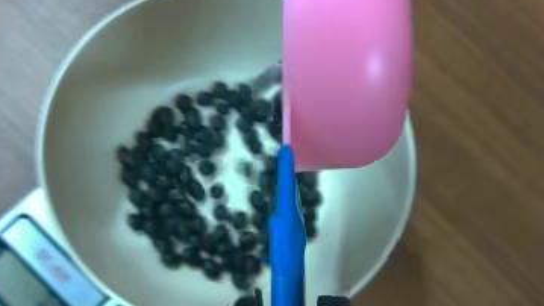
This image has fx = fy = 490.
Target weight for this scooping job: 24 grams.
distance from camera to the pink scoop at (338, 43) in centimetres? 12.2
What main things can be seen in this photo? Bowl, dark berries, pink scoop, blue stick-like part, scale-like device, wooden surface
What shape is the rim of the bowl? The rim of the bowl is round.
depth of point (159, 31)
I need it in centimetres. 25.4
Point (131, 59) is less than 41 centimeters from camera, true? yes
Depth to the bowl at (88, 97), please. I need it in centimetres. 23.8
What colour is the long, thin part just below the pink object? Blue
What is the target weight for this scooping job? 24 grams
